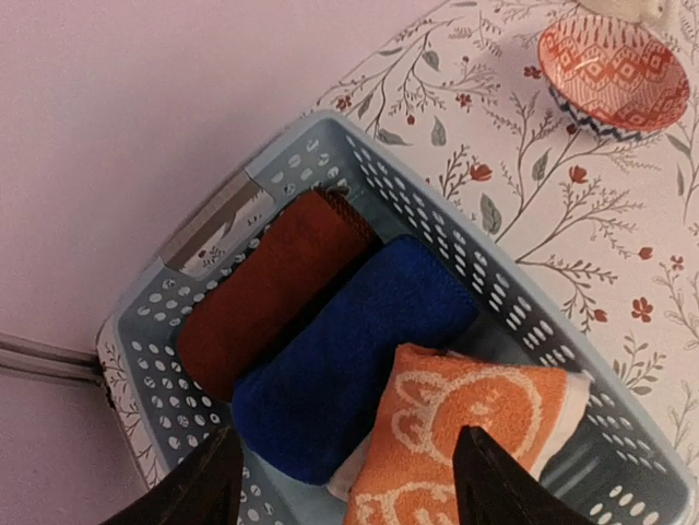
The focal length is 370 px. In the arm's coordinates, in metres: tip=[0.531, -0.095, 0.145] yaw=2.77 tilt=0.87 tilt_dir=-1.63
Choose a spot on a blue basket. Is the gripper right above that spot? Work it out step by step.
Blue basket: at (617, 473)
Going straight down, the gripper lands at: (400, 425)
Gap right in the picture: about 0.121 m
Gap up in the picture: about -0.049 m
Picture right, in the arm's axes = (cos(yaw), sin(yaw)) = (cos(2.77), sin(2.77)) = (-0.932, 0.363)
Picture up, in the arm's axes = (-sin(yaw), cos(yaw)) = (-0.363, -0.932)
Move = gap right * picture right + gap up * picture up = 0.121 * (-0.932, 0.363) + (-0.049) * (-0.363, -0.932) = (-0.095, 0.090) m
Target = tip + move = (0.531, -0.095) + (-0.095, 0.090) = (0.436, -0.005) m
Distance to move = sqrt((-0.095)^2 + 0.090^2) = 0.131 m
Lined up (within 0.02 m)? 0.131 >= 0.02, so no
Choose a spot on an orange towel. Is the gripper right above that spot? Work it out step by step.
Orange towel: at (530, 407)
Going straight down, the gripper lands at: (400, 425)
Gap right in the picture: about 0.056 m
Gap up in the picture: about 0.005 m
Picture right, in the arm's axes = (cos(yaw), sin(yaw)) = (cos(2.77), sin(2.77)) = (-0.932, 0.363)
Picture up, in the arm's axes = (-sin(yaw), cos(yaw)) = (-0.363, -0.932)
Move = gap right * picture right + gap up * picture up = 0.056 * (-0.932, 0.363) + 0.005 * (-0.363, -0.932) = (-0.054, 0.016) m
Target = tip + move = (0.531, -0.095) + (-0.054, 0.016) = (0.477, -0.079) m
Distance to move = sqrt((-0.054)^2 + 0.016^2) = 0.056 m
Lined up (within 0.02 m)? 0.056 >= 0.02, so no
